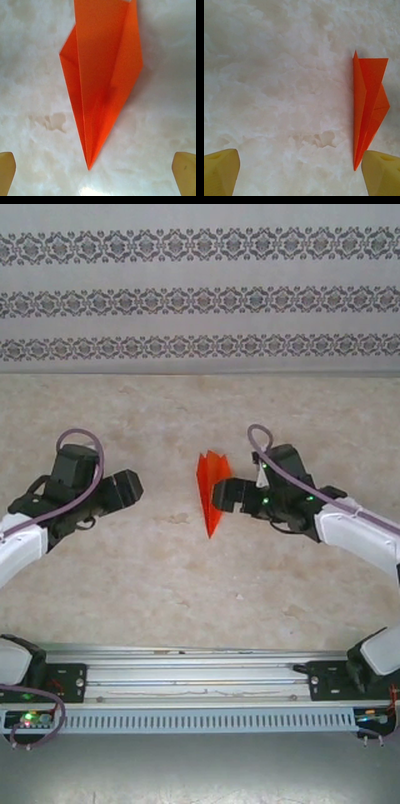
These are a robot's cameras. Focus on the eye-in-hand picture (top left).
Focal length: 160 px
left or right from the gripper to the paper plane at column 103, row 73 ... right
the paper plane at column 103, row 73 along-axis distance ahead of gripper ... 10 centimeters
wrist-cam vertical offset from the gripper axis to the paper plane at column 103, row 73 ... 2 centimeters up
